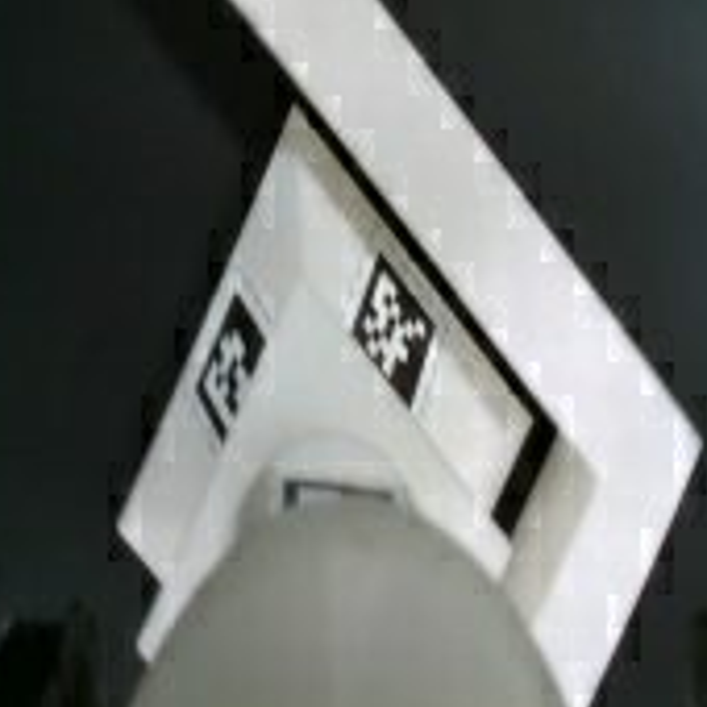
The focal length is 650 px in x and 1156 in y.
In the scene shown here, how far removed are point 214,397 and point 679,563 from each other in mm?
144

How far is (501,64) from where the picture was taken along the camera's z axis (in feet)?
0.62

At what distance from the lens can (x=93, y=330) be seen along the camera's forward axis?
19.0 centimetres

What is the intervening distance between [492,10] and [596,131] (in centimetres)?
3.6

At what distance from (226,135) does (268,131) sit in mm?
12

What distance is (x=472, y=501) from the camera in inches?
5.40

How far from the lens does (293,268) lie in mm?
177

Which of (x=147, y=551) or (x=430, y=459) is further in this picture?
(x=147, y=551)

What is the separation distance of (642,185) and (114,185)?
15.3 centimetres

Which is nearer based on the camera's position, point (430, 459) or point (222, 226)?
point (430, 459)

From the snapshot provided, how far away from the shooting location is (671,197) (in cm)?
19.4

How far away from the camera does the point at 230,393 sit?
0.582 feet

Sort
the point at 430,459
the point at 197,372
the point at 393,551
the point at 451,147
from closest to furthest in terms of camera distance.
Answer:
the point at 393,551
the point at 430,459
the point at 451,147
the point at 197,372

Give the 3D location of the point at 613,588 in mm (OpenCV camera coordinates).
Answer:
(67, 34, 172)

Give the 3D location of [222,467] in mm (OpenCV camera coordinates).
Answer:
(-27, 13, 134)

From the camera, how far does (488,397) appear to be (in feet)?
0.60

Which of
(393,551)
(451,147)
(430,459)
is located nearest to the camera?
(393,551)

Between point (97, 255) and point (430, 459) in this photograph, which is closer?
point (430, 459)

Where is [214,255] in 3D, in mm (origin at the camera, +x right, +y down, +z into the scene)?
(-40, -16, 190)

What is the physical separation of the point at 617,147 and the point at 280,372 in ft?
0.38

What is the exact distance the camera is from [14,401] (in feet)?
0.63

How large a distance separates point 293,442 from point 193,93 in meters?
0.08

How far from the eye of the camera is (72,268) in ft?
0.62
